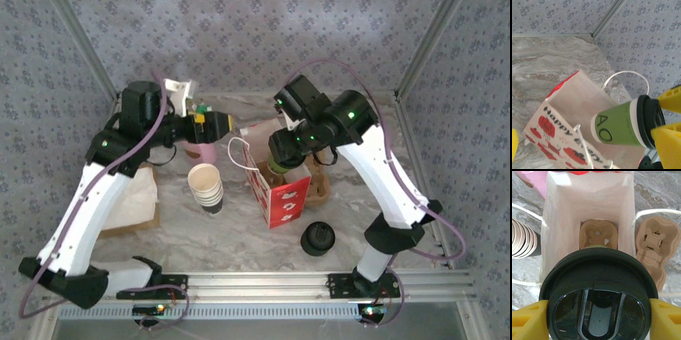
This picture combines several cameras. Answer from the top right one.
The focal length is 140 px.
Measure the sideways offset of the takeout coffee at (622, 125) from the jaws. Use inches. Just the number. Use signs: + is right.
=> 2.3
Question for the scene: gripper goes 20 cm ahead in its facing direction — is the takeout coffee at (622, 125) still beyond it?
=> no
